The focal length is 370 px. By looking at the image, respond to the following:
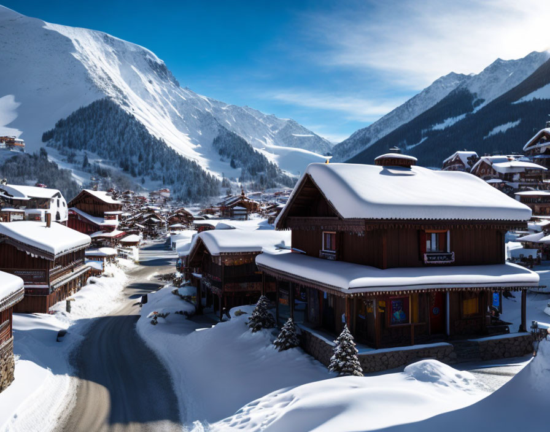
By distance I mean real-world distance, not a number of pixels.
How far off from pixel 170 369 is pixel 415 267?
13811mm

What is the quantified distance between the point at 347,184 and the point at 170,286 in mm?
28244

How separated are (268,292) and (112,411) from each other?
1508cm

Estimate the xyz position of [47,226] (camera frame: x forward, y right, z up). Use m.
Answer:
(34.28, -20.99, -0.99)

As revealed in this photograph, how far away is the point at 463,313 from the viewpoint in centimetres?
1883

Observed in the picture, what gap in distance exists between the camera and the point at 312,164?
806 inches

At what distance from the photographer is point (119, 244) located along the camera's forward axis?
73.8m

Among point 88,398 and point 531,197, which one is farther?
point 531,197

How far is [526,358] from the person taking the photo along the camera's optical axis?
57.4ft

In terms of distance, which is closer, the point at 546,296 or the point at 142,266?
the point at 546,296

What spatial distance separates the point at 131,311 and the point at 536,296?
112 ft

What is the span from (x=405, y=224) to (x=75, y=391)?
683 inches

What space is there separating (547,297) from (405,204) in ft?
64.0

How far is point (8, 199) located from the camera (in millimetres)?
54812

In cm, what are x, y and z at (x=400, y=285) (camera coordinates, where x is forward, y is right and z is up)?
(1562, 528, -290)

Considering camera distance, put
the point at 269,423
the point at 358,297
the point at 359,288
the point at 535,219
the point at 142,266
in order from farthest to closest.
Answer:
the point at 142,266
the point at 535,219
the point at 358,297
the point at 359,288
the point at 269,423

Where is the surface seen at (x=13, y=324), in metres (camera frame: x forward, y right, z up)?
(24.84, -17.51, -7.29)

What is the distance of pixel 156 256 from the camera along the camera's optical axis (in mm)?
74125

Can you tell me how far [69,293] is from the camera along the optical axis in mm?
35531

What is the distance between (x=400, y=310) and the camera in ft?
57.4

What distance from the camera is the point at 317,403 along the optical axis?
36.3 ft

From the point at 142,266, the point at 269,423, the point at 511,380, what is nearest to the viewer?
the point at 511,380

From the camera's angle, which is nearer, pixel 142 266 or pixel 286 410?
pixel 286 410
